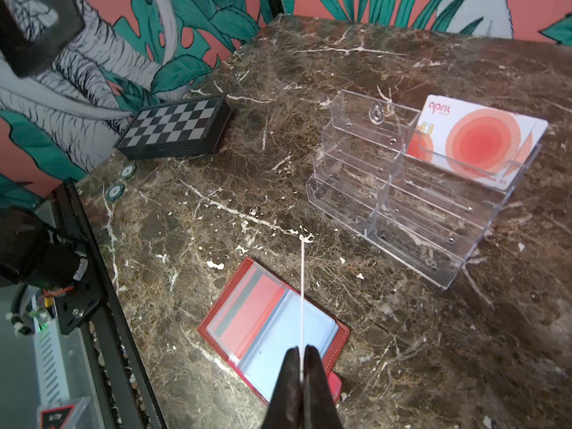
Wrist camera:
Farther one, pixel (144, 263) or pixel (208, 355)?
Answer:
pixel (144, 263)
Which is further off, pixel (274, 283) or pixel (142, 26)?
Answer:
pixel (142, 26)
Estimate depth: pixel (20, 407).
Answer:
approx. 33 cm
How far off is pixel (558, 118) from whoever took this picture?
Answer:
approx. 29 cm
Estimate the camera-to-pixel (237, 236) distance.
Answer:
approx. 36 cm
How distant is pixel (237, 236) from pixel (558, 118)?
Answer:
approx. 44 cm
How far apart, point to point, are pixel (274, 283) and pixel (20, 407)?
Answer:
approx. 38 cm
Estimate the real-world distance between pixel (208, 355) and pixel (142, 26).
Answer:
approx. 68 cm
